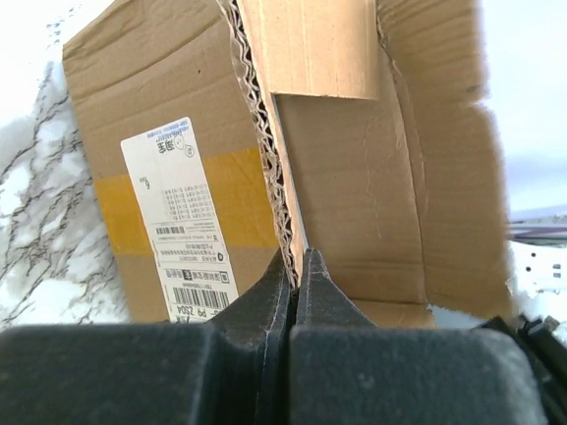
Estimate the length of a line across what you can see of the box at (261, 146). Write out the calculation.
Actual size: about 28.1 cm
Edge pixels: (85, 146), (496, 146)
Size in pixels = 496 - 85 = 411 px
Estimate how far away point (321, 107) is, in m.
0.319
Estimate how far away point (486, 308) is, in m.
0.283
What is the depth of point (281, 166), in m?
0.108
